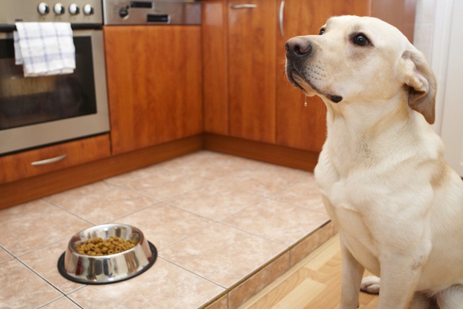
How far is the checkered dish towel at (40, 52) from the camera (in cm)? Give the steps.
Opposite edges: (14, 49), (75, 49)
True span: about 30.0 cm
Apparent span = 75 - 14 = 61 px
Focal length: about 480 px
Depth = focal length * true span / apparent span = 480 * 30.0 / 61 = 236.1 cm
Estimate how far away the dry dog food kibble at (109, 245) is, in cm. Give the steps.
Opposite edges: (74, 248), (136, 244)
True span: about 24.6 cm
Apparent span = sqrt((136 - 74)^2 + (248 - 244)^2) = 62 px
Depth = focal length * true span / apparent span = 480 * 24.6 / 62 = 190.5 cm
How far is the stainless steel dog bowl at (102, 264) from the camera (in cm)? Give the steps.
Opposite edges: (58, 259), (156, 250)
True span: about 37.5 cm
Apparent span = sqrt((156 - 58)^2 + (259 - 250)^2) = 98 px
Depth = focal length * true span / apparent span = 480 * 37.5 / 98 = 183.7 cm
